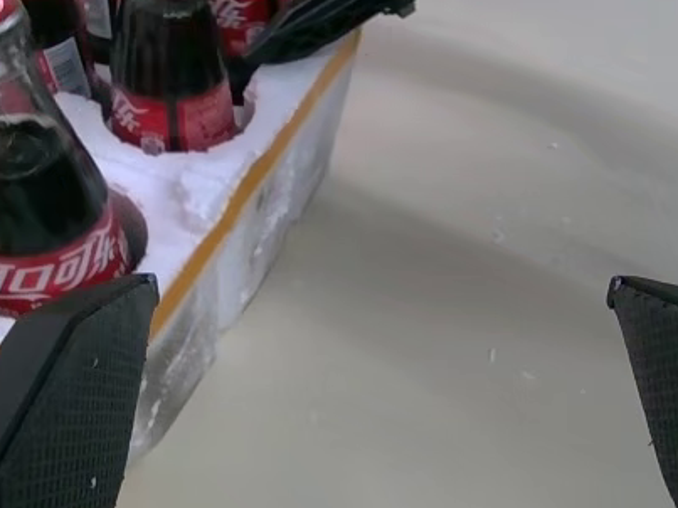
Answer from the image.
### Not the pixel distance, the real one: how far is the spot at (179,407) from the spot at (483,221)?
20.3cm

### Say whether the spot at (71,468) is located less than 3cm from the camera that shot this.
No

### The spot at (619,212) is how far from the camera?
40.6cm

